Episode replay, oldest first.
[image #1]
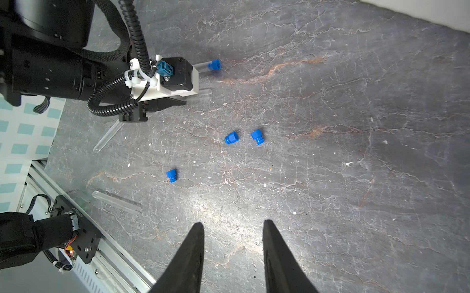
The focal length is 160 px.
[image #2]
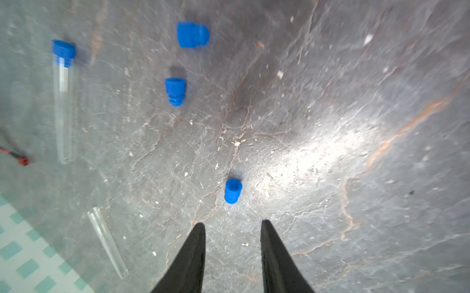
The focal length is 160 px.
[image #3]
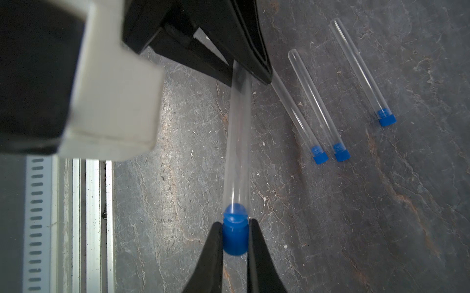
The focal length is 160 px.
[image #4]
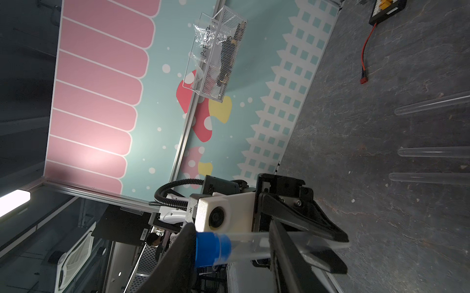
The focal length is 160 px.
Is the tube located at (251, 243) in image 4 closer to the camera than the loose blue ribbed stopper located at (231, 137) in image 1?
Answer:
Yes
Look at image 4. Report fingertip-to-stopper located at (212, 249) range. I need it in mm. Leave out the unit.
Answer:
13
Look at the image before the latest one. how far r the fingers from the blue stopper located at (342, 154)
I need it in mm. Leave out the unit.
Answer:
196
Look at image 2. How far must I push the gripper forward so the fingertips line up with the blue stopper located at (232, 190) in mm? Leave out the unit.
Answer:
58
